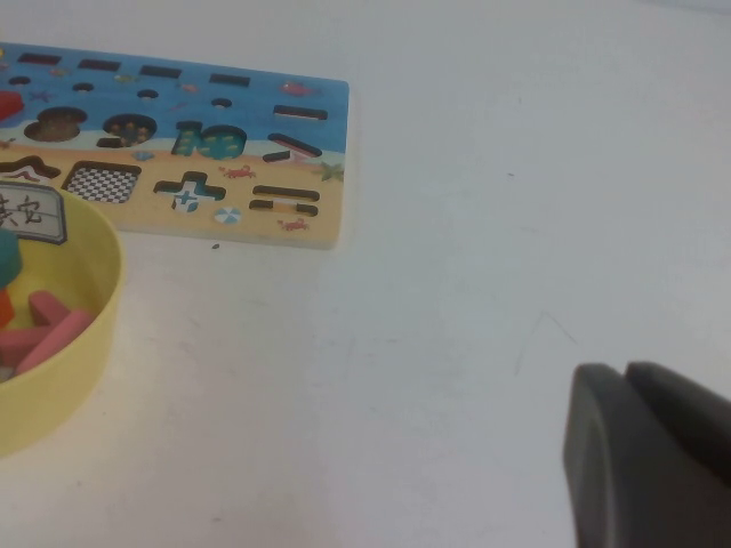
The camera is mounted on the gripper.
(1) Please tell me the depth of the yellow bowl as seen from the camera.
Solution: 28.9 centimetres
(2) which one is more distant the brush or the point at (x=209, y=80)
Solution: I'd need a view that shows the brush, and this one doesn't.
